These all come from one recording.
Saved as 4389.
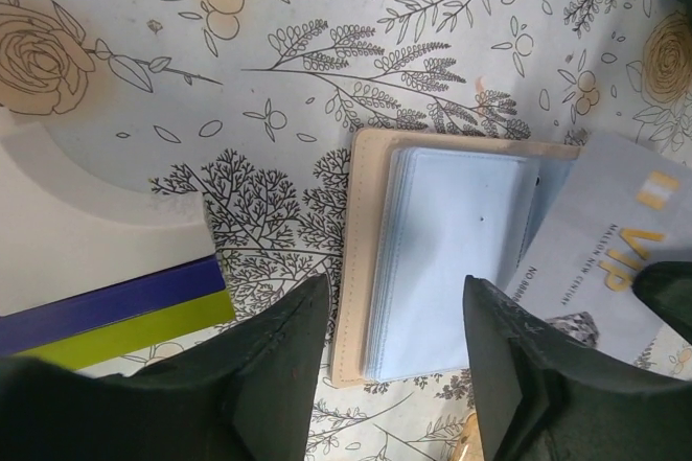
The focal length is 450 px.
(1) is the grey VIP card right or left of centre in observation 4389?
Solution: right
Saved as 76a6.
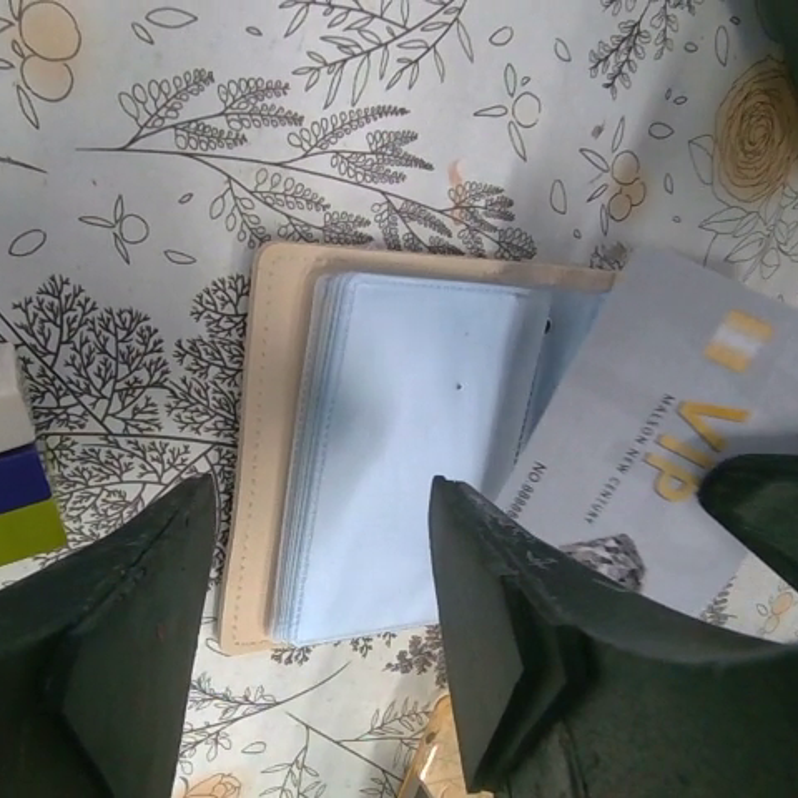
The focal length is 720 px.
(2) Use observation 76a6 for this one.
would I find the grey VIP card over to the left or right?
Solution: right
